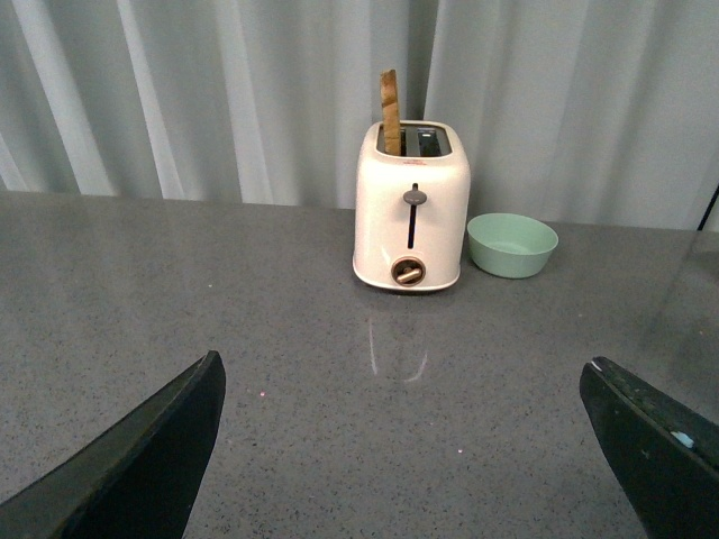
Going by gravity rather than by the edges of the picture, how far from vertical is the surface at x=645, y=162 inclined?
4°
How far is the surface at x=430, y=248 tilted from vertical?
1°
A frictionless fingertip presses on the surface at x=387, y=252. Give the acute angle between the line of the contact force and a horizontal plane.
1°
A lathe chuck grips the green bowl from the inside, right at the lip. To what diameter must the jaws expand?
12.4 cm
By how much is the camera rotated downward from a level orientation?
31°
